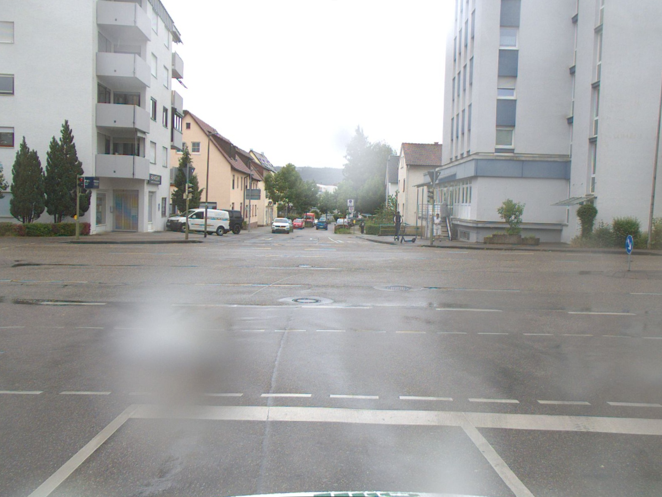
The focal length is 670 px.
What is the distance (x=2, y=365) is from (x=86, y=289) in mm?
9270

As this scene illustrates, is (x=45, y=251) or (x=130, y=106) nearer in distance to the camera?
(x=45, y=251)

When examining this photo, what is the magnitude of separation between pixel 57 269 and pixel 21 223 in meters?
17.1

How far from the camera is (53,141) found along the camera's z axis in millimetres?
37287

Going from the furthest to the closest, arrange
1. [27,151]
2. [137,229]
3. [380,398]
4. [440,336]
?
[137,229], [27,151], [440,336], [380,398]

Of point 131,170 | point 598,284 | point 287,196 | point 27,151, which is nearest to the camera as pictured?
point 598,284

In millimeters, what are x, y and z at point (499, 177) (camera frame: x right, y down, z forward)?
(10041, -4038, 39790)

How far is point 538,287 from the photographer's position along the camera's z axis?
1896 cm

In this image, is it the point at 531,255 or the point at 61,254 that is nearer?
the point at 61,254

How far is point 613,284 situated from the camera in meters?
19.8

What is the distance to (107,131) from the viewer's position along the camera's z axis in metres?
40.4

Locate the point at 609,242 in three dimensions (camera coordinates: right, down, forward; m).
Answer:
(13.73, -0.29, 32.92)

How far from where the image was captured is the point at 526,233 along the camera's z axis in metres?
40.1

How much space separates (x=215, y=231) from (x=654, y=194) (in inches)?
1192

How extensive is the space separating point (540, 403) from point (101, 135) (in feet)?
122

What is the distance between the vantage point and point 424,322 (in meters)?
13.1

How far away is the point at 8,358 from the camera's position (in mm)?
8865

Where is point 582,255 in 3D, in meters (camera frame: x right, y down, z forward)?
(11.02, 0.31, 29.20)

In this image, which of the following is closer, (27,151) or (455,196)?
(27,151)

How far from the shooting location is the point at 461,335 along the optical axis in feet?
36.7

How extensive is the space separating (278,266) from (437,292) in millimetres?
7716

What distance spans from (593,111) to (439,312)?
85.3 ft

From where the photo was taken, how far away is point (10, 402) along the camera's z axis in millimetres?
6530
